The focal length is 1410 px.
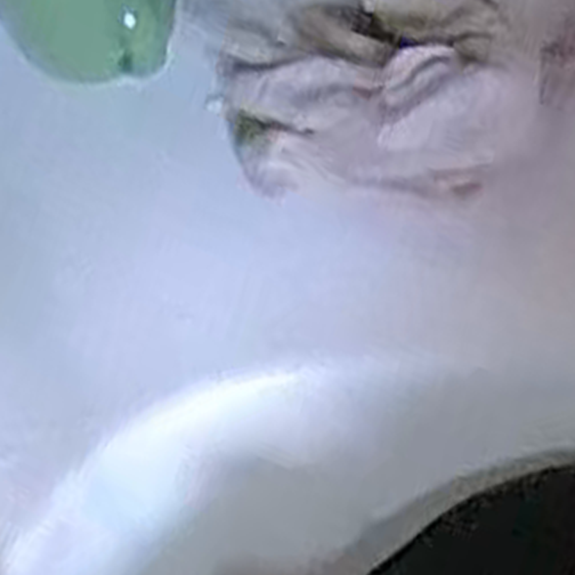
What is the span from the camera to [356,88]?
21.79 inches

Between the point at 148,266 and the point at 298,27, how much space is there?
12.2 centimetres

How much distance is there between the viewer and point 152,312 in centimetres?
56.7

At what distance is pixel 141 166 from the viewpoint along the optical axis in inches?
23.80

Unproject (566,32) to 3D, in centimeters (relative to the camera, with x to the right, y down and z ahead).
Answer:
(11.5, -10.5, 58.5)

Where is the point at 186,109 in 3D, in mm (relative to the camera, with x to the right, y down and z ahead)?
(-44, -76, 613)

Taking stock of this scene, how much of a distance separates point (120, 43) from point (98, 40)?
1.1cm

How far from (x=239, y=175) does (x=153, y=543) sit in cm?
15.9

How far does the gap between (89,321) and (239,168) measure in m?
0.091

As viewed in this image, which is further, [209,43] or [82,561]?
[209,43]

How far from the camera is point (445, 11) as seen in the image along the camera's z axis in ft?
1.822

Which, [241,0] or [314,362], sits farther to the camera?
[241,0]

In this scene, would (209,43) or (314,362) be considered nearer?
(314,362)

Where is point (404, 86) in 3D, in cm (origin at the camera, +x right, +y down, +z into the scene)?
(4.4, -7.5, 53.1)

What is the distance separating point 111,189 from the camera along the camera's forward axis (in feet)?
1.976

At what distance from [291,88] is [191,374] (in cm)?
12.3

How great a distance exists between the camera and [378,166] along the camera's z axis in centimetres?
55.1

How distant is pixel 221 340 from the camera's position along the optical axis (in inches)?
21.67

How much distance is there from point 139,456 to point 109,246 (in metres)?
0.099

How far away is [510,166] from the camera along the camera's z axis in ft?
1.753

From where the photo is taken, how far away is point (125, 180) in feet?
1.976
